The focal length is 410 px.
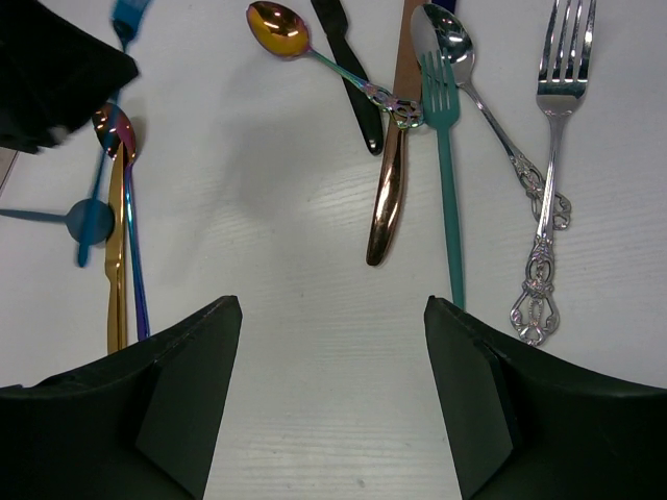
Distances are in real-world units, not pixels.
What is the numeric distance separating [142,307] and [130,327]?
0.070 ft

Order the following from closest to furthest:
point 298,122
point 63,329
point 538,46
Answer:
point 538,46
point 298,122
point 63,329

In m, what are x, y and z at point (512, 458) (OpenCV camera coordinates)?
(0.034, 0.039, 0.076)

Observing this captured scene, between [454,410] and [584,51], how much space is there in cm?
22.9

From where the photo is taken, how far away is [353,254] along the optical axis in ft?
0.919

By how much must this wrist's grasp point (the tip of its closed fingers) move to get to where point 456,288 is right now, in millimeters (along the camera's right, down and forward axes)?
(78, 3, 102)

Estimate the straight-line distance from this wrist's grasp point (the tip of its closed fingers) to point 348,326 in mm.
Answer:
133

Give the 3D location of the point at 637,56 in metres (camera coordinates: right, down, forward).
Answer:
(0.174, -0.108, 0.230)

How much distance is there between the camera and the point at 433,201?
26.4 centimetres

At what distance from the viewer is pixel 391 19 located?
285mm

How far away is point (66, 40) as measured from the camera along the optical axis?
21.1 cm

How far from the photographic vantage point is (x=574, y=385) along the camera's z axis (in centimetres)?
6.5

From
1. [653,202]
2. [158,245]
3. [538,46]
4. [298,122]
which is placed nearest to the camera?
[653,202]

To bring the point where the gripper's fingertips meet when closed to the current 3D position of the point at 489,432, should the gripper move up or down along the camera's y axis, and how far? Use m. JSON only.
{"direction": "down", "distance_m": 0.019}

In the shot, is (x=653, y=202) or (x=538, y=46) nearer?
(x=653, y=202)

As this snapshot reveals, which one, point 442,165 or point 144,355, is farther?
point 442,165

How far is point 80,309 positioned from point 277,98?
257mm

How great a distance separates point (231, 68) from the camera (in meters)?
0.330

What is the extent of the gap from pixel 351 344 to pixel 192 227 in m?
0.159

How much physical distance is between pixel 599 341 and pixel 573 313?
0.019 m

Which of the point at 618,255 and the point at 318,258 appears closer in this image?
the point at 618,255

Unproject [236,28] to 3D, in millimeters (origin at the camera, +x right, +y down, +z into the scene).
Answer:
(-76, -179, 332)

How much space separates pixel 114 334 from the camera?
0.346 meters

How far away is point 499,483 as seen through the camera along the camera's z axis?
0.269 ft

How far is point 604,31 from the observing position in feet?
0.776

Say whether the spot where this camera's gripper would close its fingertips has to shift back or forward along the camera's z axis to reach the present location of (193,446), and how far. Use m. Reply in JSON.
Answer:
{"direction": "back", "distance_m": 0.047}

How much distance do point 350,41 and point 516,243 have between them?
0.597 feet
